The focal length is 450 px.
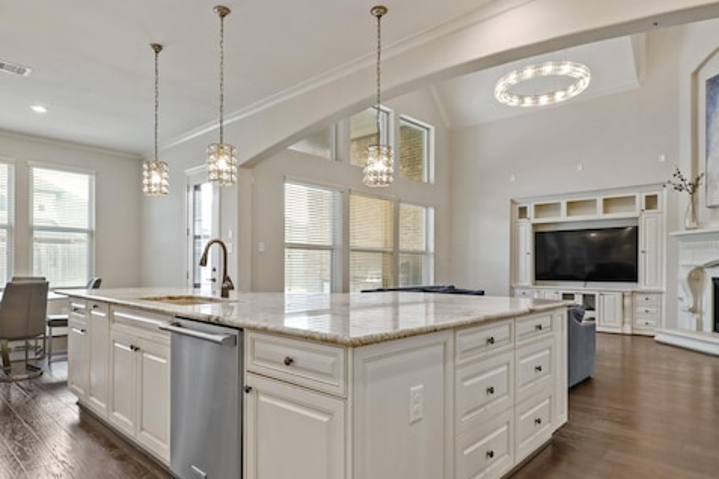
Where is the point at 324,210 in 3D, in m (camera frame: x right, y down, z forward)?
(-0.55, -0.44, 7.01)

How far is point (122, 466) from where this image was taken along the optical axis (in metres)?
2.31

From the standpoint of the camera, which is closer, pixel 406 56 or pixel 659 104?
pixel 406 56

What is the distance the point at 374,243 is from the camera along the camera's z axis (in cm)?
788

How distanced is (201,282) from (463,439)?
5041 millimetres

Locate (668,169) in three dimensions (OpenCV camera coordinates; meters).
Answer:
(4.61, -1.03, 7.16)

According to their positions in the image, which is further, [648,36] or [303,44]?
[648,36]

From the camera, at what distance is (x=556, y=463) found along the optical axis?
251 cm

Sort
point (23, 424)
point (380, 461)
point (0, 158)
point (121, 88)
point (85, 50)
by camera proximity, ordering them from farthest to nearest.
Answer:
point (0, 158)
point (121, 88)
point (85, 50)
point (23, 424)
point (380, 461)

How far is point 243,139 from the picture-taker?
5497 mm

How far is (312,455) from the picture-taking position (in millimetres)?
1512

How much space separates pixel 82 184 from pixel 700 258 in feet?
29.1

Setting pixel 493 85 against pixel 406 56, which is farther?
pixel 493 85

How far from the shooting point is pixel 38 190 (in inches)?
244

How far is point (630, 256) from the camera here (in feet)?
24.6

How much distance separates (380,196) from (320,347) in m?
6.54

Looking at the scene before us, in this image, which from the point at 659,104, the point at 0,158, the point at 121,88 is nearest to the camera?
the point at 121,88

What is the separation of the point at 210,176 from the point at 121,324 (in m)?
1.29

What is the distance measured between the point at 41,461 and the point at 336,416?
2.00 meters

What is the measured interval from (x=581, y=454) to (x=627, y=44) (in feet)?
21.3

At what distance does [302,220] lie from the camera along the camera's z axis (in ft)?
21.8

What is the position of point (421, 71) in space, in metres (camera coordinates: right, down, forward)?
(0.49, -1.36, 3.82)

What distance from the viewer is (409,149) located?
28.7 ft
